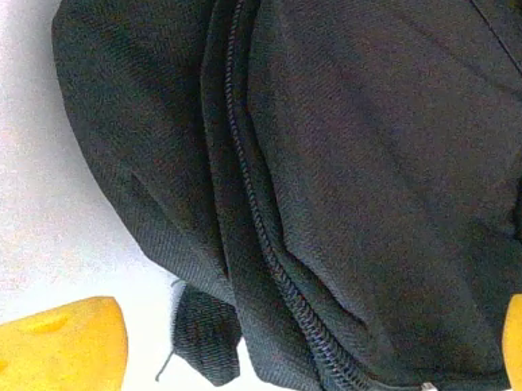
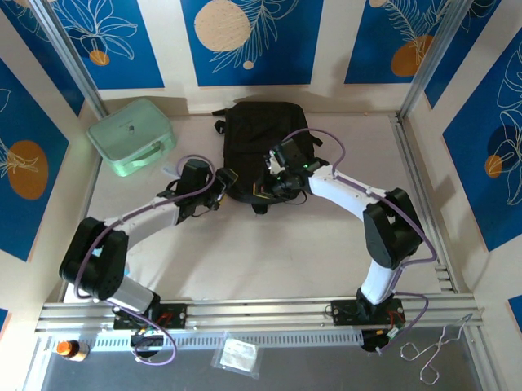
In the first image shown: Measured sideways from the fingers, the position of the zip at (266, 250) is 0.5 inches to the left.
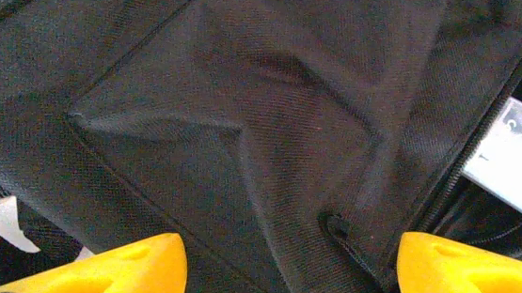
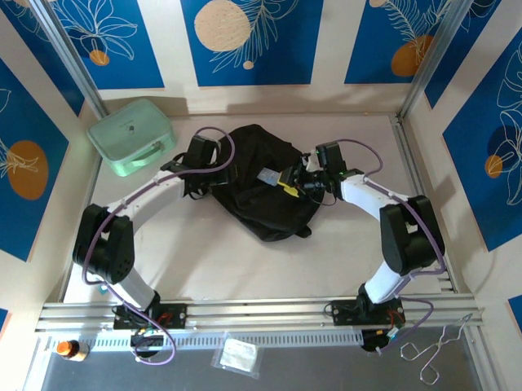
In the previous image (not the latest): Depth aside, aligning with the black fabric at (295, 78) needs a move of 0.1 inches to the right and 0.8 inches up.
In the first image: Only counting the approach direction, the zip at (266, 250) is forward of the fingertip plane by 2.3 inches.
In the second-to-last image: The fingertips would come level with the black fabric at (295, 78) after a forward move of 2.8 inches.
